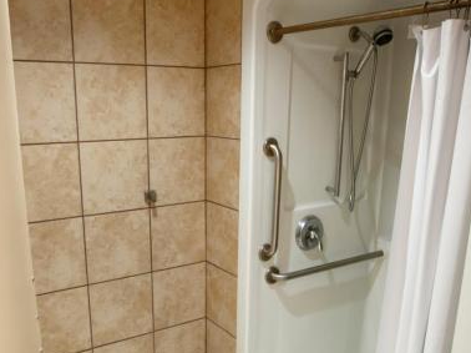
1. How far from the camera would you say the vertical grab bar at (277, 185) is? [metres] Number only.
2.16
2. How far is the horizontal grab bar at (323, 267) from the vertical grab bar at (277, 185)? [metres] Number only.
0.46
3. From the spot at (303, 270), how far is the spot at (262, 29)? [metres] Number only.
1.02
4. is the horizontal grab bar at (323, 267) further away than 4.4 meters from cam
no
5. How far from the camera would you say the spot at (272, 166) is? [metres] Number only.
2.17
